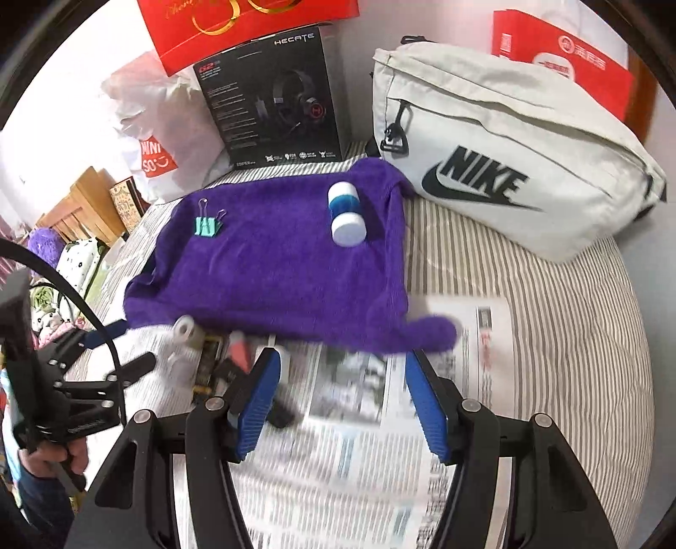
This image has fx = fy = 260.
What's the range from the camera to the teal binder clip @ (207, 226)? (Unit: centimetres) 32.6cm
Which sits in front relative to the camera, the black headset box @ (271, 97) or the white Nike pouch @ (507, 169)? the white Nike pouch
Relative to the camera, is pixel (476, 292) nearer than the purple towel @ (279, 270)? yes
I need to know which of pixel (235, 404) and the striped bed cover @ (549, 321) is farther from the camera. the striped bed cover @ (549, 321)
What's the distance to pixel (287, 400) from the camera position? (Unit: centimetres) 20.7cm
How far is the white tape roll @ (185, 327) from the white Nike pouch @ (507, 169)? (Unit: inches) 14.4in
